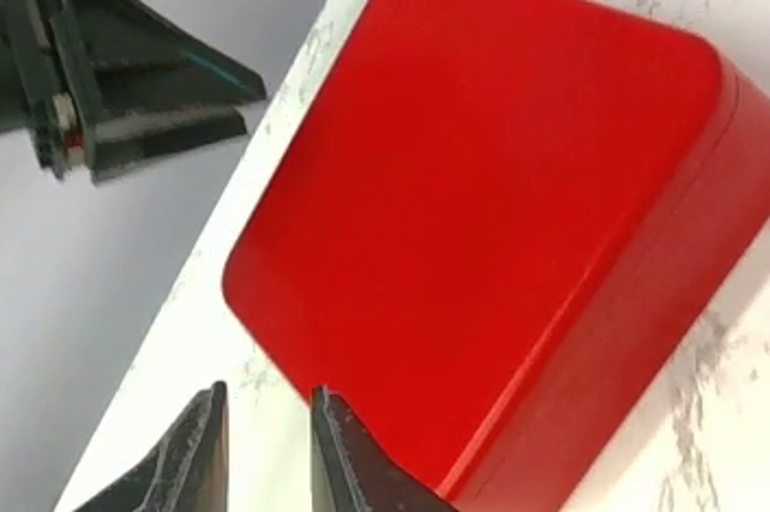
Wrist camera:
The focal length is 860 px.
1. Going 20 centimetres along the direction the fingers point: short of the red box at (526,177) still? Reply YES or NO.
NO.
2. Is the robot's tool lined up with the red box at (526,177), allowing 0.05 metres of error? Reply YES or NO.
NO.
